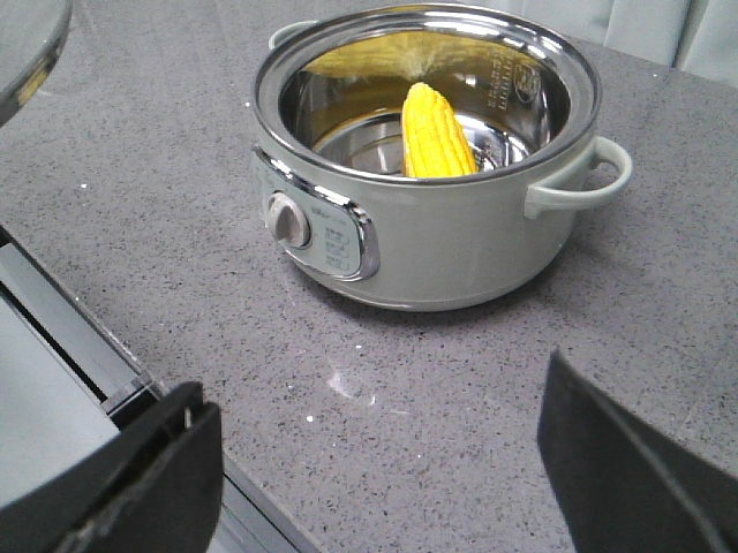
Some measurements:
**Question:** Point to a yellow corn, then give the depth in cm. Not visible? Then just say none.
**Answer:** <437, 130>, 42.6 cm

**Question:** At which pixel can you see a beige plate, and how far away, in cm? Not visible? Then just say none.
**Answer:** none

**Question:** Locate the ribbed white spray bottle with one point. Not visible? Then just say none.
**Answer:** none

